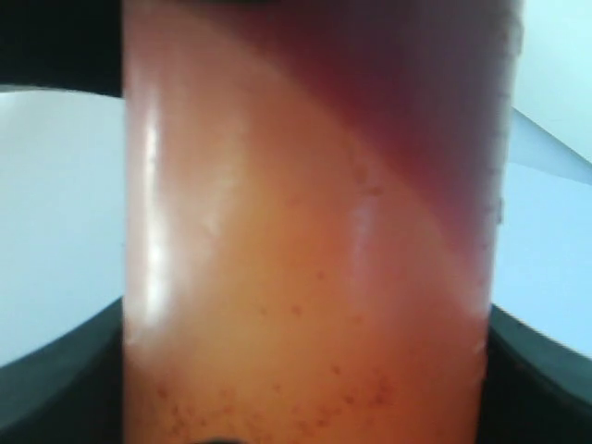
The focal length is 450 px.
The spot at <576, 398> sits 3 inches from the camera.
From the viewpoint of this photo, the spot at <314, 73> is 3 inches away.
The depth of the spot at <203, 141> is 3 inches.
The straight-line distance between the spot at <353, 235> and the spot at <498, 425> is 2 inches.
